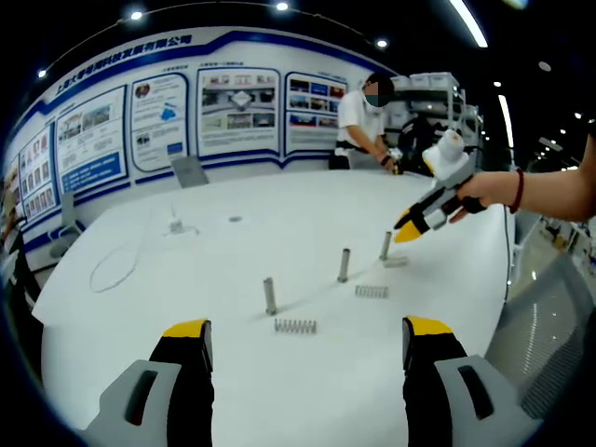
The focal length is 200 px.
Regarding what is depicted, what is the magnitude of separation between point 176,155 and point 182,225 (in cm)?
177.3

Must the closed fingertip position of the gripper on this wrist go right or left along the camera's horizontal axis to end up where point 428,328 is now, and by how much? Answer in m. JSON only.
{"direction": "right", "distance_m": 0.062}

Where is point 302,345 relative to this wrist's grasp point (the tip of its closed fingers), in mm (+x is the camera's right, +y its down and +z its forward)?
(-5, 79, 89)

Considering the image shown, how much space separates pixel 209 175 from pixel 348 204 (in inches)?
71.80

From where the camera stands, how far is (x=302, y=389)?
15.1 centimetres

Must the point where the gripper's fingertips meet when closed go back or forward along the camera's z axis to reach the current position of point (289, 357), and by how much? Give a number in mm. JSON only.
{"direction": "forward", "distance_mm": 73}

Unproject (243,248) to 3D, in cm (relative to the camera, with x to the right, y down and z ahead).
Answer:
(-12.6, 4.1, 39.8)

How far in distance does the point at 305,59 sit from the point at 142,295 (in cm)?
278.6

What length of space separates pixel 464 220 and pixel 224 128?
2.187m

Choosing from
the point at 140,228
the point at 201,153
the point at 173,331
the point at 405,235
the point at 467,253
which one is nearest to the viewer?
the point at 173,331

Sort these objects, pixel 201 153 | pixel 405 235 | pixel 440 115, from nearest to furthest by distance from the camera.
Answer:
pixel 405 235 < pixel 201 153 < pixel 440 115

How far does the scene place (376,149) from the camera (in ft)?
4.227

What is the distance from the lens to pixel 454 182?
220 millimetres

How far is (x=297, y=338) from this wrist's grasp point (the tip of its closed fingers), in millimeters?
123

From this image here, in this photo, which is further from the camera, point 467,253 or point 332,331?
point 467,253

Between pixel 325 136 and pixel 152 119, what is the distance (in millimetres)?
2160

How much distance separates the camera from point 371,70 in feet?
7.504

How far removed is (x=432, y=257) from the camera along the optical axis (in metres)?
0.364

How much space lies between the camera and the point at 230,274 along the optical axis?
31.9 centimetres

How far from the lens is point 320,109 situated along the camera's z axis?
224.6cm

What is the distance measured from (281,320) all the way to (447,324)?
240 millimetres

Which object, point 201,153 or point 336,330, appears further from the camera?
point 201,153

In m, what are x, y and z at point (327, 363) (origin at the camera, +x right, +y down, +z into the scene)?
(0.026, 0.149, 0.180)

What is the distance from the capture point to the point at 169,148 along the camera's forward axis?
62.55 inches

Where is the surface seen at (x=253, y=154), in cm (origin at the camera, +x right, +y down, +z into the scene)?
(-57.2, -85.2, 210.0)

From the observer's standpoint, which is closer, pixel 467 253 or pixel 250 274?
pixel 250 274

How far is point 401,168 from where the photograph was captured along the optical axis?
1356mm
